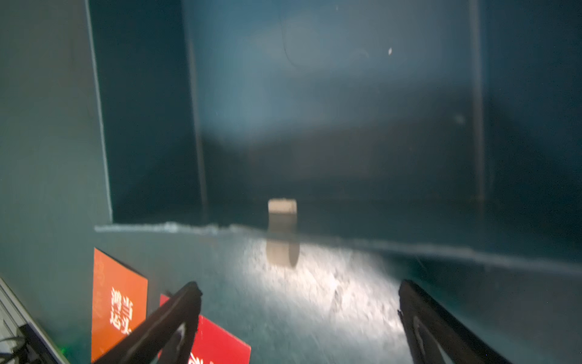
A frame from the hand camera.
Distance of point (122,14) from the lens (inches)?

approx. 5.0 inches

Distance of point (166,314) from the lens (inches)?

approx. 3.2 inches

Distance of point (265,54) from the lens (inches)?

approx. 5.5 inches

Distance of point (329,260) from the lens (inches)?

approx. 5.1 inches

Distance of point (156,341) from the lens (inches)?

approx. 2.9 inches

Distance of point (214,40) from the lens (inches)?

approx. 6.1 inches

